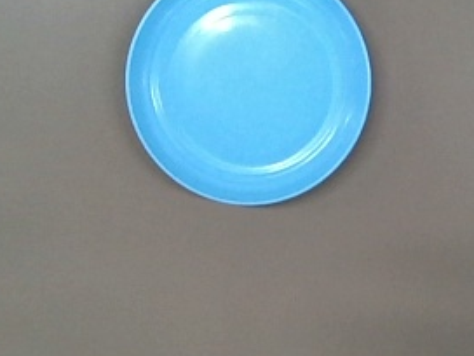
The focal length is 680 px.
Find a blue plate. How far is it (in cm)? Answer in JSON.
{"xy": [246, 70], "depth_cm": 56.0}
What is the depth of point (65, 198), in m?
0.584
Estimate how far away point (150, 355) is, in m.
0.601
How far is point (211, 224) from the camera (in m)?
0.585
